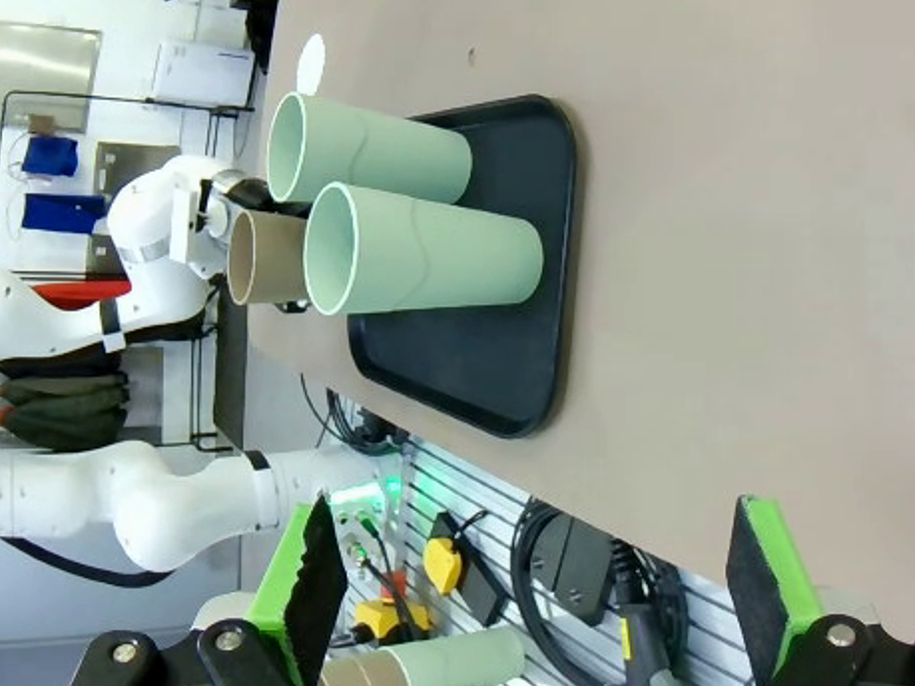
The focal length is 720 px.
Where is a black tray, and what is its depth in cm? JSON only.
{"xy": [481, 363], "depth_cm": 59.9}
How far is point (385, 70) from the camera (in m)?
0.75
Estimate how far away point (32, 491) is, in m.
0.75
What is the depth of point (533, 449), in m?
0.55
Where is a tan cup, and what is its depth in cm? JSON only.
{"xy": [264, 260], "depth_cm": 59.9}
